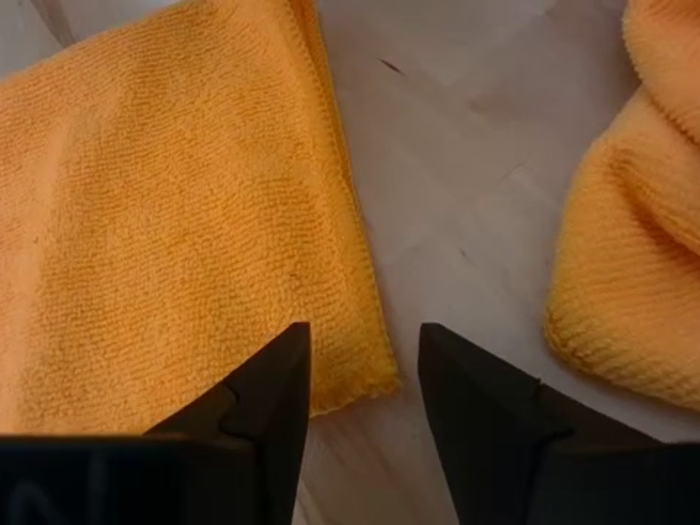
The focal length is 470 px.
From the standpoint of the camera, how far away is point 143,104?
15.9 centimetres

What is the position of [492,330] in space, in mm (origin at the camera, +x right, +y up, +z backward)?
(32, -15, -106)

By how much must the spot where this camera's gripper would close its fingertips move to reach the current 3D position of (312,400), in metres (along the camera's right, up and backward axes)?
(-0.015, -0.012, -0.001)

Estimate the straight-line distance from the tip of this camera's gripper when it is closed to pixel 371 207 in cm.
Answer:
3.8

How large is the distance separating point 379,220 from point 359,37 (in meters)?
0.07

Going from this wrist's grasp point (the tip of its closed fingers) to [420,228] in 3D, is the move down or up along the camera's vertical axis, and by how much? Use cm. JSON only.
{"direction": "up", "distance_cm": 2.9}

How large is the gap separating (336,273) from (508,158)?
0.05m

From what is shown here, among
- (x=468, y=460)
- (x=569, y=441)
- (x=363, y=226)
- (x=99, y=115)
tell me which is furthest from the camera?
(x=99, y=115)

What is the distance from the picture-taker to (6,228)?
15.7 centimetres

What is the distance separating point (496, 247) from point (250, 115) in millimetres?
85

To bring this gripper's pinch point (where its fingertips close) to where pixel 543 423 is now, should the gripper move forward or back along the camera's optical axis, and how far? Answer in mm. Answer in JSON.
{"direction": "back", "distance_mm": 47}

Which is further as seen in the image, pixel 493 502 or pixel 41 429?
pixel 41 429

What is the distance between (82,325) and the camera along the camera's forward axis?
0.13 m

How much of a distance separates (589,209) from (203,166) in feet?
0.35

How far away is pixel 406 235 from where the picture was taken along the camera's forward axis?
12.0 cm

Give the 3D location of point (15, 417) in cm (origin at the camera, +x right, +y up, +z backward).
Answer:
(-9.6, -4.4, -12.9)

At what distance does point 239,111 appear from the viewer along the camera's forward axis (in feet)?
0.49

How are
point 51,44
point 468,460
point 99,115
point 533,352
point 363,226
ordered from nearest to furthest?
point 468,460, point 533,352, point 363,226, point 99,115, point 51,44

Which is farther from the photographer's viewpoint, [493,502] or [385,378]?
[385,378]

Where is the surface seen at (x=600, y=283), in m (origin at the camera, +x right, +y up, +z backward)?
(0.049, -0.004, -0.094)

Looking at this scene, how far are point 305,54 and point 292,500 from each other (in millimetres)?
124

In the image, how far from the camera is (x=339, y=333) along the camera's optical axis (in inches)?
4.48

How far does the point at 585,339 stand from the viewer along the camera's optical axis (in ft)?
0.31

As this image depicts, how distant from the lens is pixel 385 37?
5.75 inches

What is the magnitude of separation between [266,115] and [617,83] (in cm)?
9.6

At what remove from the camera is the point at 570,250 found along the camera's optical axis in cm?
9.9
